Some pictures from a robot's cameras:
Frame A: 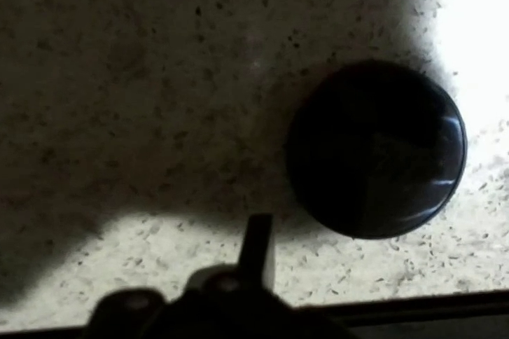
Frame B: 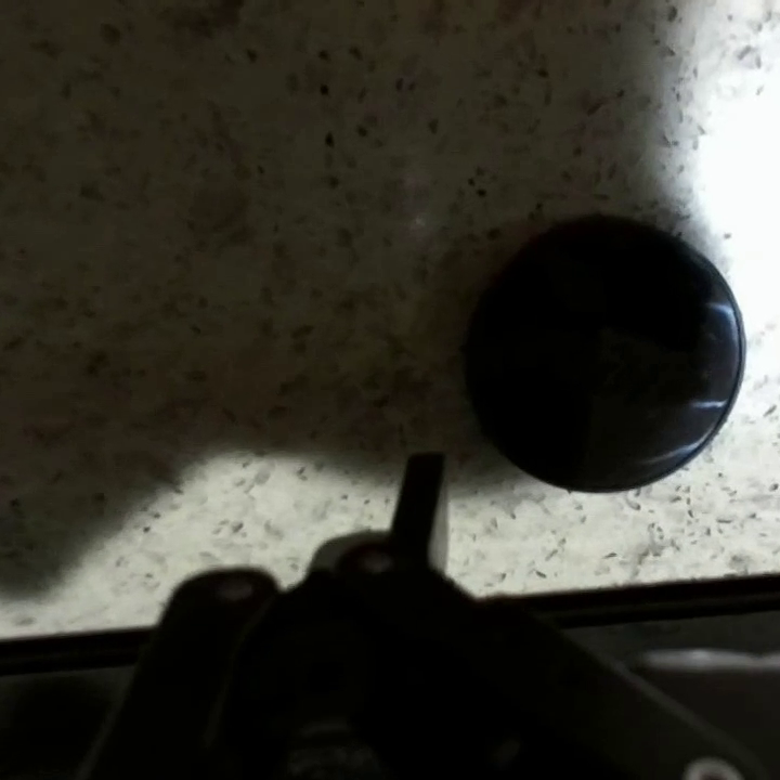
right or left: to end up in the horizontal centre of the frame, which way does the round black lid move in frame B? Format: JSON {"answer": "left"}
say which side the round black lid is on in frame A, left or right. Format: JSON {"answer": "right"}
